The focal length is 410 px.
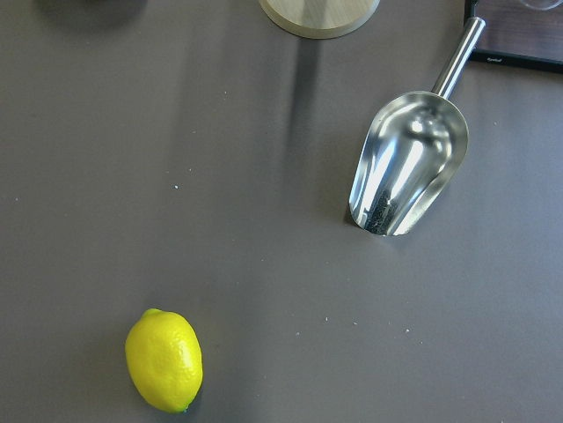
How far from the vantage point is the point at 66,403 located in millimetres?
389

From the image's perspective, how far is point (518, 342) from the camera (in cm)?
40.9

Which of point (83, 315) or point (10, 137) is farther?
point (10, 137)

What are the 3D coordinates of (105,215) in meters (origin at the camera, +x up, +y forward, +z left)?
(-0.006, 0.426, 0.186)

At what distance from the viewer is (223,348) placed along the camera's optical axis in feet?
1.319

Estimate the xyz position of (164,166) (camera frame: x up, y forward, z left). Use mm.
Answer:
(47, 438, 127)

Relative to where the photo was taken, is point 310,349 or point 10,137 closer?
point 310,349

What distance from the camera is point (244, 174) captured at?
0.438 m

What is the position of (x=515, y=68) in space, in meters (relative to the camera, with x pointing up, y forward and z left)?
(0.164, 0.471, -0.271)

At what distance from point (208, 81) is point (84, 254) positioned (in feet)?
0.748

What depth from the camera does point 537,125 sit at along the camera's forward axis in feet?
1.498

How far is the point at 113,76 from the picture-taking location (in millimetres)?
458

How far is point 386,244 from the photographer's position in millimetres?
426

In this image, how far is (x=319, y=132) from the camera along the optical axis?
0.450 m

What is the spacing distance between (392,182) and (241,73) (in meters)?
0.209

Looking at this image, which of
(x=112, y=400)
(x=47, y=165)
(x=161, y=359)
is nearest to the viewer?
(x=161, y=359)

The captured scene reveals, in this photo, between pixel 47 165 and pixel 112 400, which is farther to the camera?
pixel 47 165

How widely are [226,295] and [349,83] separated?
0.271 meters

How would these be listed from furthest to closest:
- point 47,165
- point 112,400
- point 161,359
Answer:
point 47,165 > point 112,400 > point 161,359

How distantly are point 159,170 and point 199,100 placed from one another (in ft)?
0.298

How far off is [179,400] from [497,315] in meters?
0.319

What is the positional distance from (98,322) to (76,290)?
4.1cm

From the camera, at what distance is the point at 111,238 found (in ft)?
1.383
